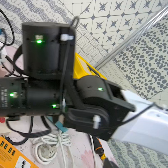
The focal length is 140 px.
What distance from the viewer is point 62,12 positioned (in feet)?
2.091

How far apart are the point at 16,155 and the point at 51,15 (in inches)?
21.82

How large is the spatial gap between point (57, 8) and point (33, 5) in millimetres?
107

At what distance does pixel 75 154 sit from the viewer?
0.509 meters

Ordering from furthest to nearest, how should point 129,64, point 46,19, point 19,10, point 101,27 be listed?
point 129,64
point 101,27
point 46,19
point 19,10

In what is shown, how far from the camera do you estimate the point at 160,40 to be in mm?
905

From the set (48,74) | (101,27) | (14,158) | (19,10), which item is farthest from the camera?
(101,27)

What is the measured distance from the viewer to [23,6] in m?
0.536

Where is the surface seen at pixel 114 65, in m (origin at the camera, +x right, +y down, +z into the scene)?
(0.177, -0.108, 1.003)

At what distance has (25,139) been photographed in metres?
0.355

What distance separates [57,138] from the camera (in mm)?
435

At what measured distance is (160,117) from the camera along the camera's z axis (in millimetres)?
212

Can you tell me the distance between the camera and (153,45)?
36.11 inches

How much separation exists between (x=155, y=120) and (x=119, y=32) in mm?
785

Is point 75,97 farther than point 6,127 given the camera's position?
No

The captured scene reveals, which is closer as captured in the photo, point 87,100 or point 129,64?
point 87,100

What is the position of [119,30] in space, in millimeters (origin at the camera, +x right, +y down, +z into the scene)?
(186, -284, 902)

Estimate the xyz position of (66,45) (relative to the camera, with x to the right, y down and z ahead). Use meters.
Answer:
(-0.022, -0.042, 0.166)

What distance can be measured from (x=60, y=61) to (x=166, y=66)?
0.800m

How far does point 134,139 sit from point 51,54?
0.155 m

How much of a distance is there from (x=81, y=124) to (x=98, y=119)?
0.021 m

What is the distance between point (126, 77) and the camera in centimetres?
93.8

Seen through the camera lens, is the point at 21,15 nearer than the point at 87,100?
No
